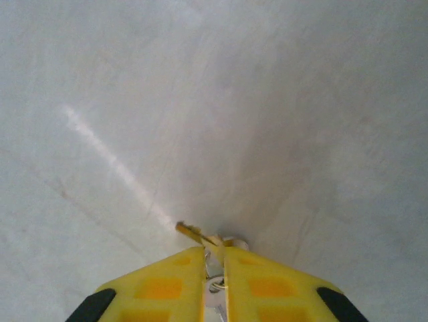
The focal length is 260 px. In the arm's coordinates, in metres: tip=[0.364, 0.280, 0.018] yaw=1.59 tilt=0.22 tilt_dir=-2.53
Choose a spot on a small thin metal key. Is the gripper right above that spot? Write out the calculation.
Small thin metal key: at (192, 232)
Going straight down, the gripper lands at: (215, 258)
Offset right in the picture ≈ -0.009 m
Offset up in the picture ≈ 0.009 m
Picture right, in the arm's axes = (cos(yaw), sin(yaw)) = (cos(1.59), sin(1.59)) = (-0.019, 1.000)
Picture up, in the arm's axes = (-sin(yaw), cos(yaw)) = (-1.000, -0.019)
Move = offset right · picture right + offset up · picture up = -0.009 · (-0.019, 1.000) + 0.009 · (-1.000, -0.019) = (-0.009, -0.009) m
Goal = tip + move = (0.364, 0.280) + (-0.009, -0.009) = (0.355, 0.271) m
Length of the move = √((-0.009)² + (-0.009)²) = 0.013 m
Lined up (within 0.02 m)? 0.013 < 0.02, so yes
